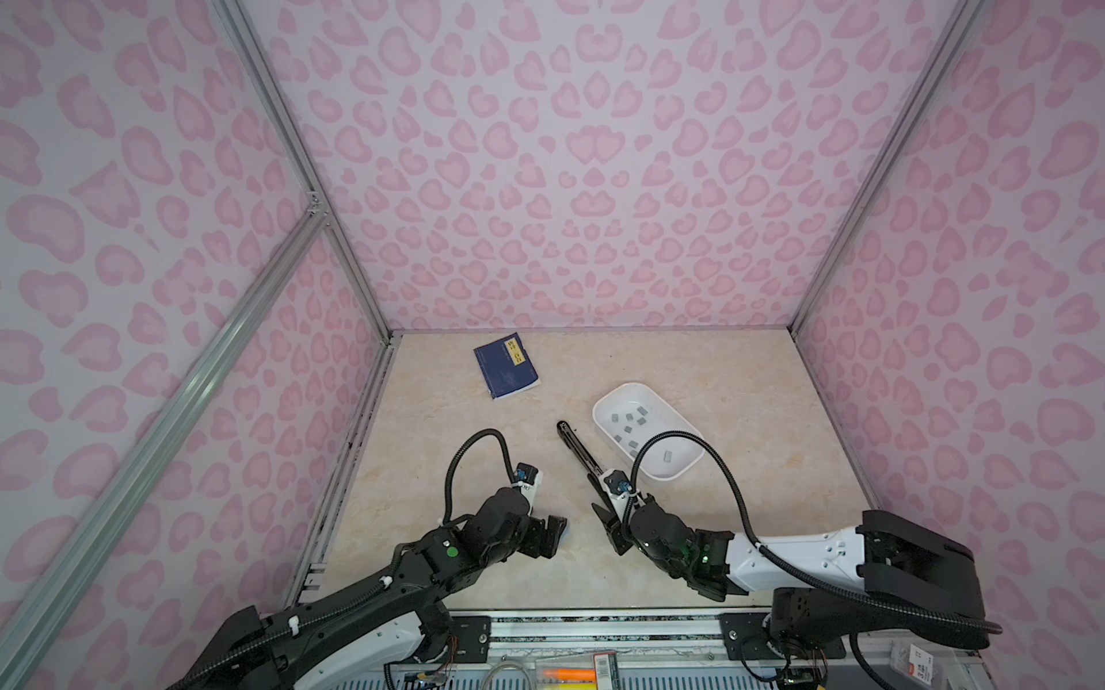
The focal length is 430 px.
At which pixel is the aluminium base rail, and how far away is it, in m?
(705, 628), 0.765 m
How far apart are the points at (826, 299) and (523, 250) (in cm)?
80.4
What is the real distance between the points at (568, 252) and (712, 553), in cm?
74.8
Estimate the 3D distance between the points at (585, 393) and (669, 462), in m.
0.271
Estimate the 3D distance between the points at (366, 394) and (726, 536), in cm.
95.4
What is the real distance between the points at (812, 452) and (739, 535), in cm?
49.9
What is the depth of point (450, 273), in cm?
112.1
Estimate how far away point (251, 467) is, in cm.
77.0
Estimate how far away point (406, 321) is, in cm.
124.9
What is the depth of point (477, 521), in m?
0.622
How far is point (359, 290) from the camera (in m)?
1.125
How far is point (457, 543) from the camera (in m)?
0.611
